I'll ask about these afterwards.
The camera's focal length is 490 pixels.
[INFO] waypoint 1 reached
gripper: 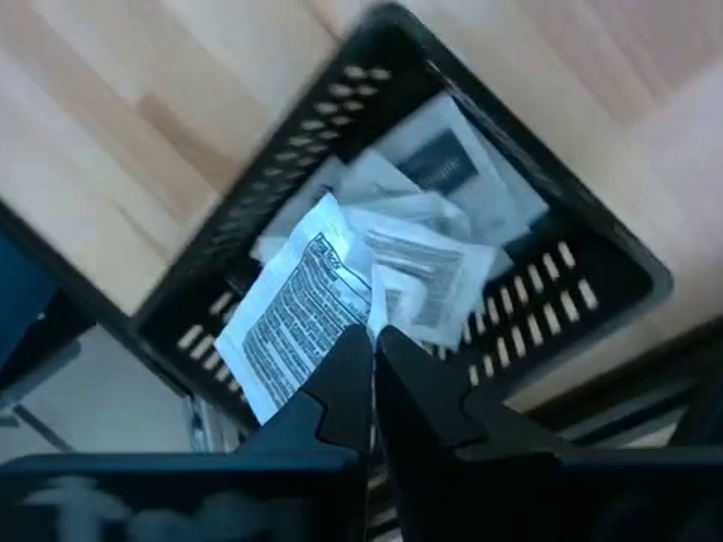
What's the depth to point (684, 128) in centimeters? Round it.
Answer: 17
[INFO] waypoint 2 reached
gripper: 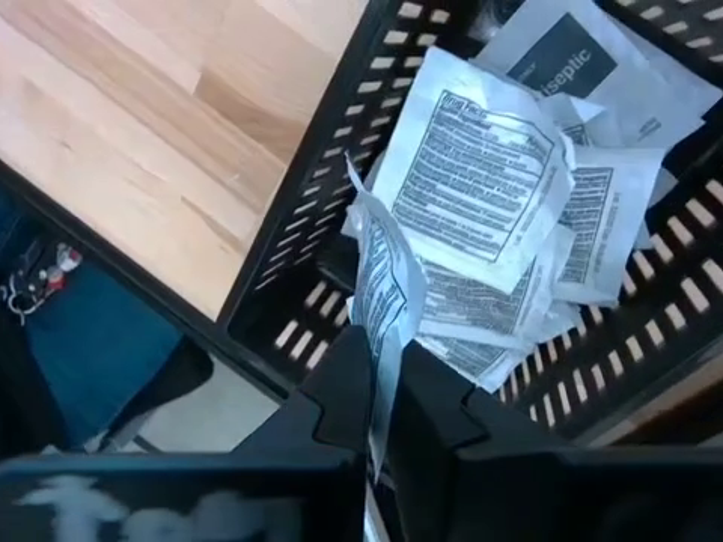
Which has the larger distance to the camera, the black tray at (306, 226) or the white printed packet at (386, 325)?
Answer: black tray
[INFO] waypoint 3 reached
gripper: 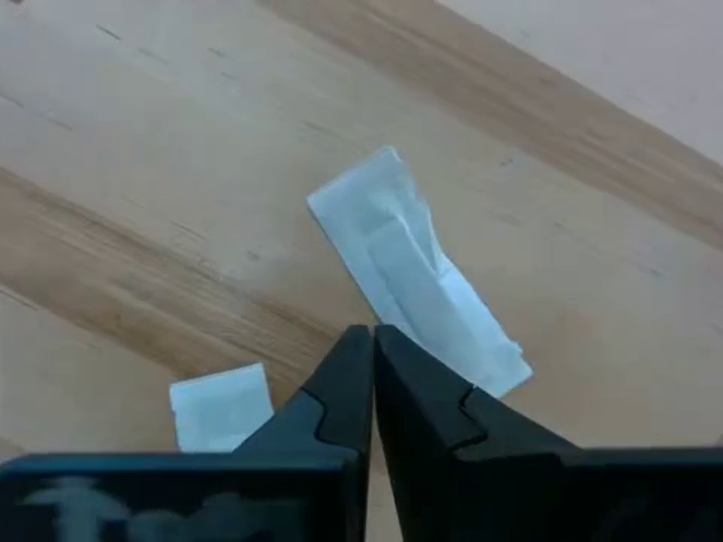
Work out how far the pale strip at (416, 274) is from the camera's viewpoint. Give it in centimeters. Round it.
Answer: 11
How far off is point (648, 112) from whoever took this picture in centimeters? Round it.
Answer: 11
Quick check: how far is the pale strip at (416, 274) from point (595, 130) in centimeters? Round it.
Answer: 5
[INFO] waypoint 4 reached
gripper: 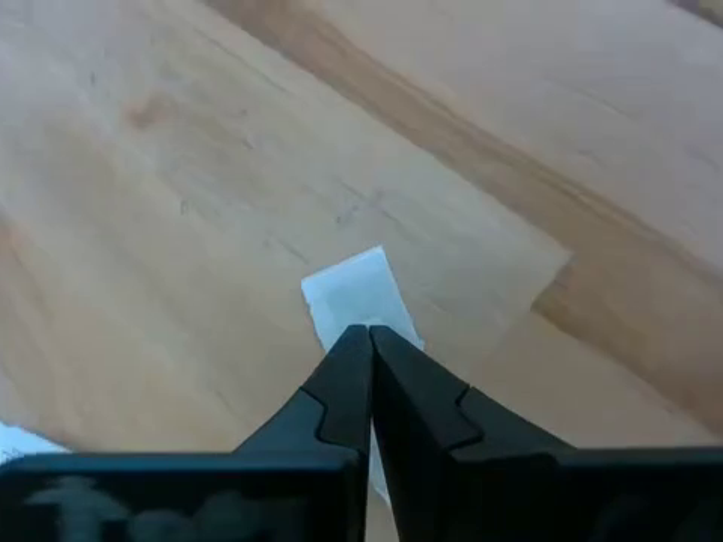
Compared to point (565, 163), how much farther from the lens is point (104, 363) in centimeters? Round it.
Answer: 3
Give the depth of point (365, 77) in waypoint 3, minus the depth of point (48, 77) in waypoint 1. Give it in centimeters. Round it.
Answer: -11
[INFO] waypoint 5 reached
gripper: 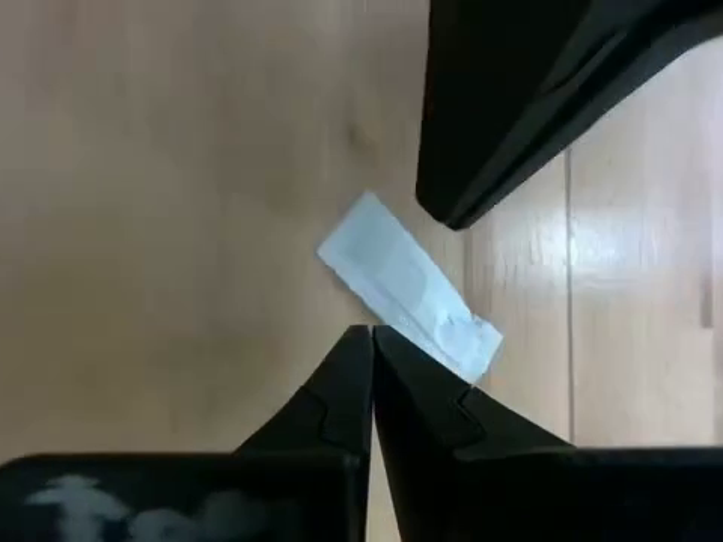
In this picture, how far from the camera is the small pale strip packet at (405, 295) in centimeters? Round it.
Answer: 13
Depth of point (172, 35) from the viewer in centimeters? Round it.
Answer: 10
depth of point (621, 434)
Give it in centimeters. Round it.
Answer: 17
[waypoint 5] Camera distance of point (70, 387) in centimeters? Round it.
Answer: 9
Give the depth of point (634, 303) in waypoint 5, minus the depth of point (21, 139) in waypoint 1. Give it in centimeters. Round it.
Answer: -5
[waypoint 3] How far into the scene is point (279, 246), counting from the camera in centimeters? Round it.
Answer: 10
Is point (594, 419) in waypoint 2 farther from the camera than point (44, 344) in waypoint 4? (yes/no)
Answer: Yes.
